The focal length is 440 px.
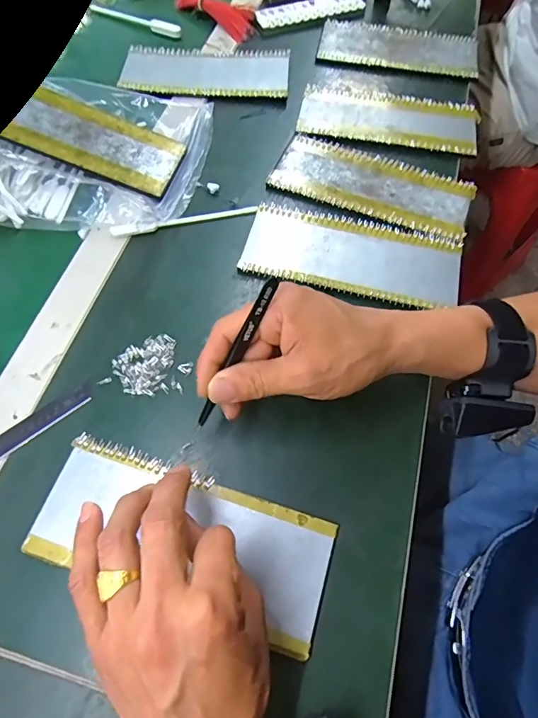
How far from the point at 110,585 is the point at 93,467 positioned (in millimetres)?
123

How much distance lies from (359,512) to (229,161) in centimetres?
37.6

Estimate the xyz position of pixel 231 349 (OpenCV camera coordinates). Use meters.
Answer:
(-0.025, -0.006, 0.282)

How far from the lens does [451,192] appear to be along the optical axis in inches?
17.38

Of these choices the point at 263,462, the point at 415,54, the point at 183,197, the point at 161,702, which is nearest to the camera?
the point at 161,702

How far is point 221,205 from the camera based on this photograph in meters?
0.440

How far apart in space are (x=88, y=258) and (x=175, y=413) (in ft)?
0.569

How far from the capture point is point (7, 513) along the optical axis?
12.15 inches

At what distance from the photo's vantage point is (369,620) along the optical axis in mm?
285

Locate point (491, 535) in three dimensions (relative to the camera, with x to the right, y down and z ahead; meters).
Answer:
(0.223, 0.177, 0.436)

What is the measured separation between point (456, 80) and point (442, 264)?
28.8 cm

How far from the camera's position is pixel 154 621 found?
0.199 meters

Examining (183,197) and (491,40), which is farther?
(491,40)

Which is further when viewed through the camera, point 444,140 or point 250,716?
point 444,140

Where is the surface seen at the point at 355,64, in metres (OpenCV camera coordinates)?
(0.106, -0.361, 0.535)

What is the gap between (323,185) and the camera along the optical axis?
0.447 metres

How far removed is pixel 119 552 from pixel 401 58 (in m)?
0.622

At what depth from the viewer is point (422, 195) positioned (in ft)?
1.452

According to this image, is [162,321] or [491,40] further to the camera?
[491,40]

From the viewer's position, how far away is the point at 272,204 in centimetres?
43.5

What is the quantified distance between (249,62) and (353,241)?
0.292 meters

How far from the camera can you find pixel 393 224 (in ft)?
1.395

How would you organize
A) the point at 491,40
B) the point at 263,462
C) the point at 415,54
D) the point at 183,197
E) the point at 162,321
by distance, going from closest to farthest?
the point at 263,462 < the point at 162,321 < the point at 183,197 < the point at 415,54 < the point at 491,40
